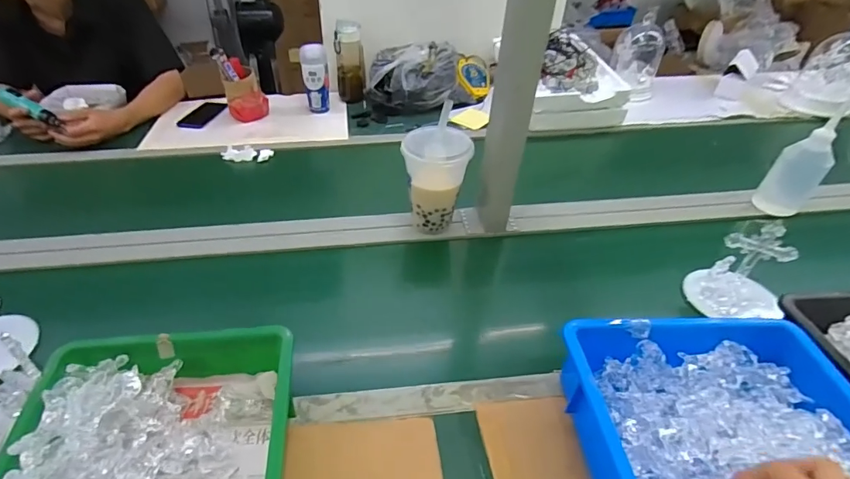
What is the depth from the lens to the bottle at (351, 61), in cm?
119.8
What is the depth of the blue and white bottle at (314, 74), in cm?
116.6
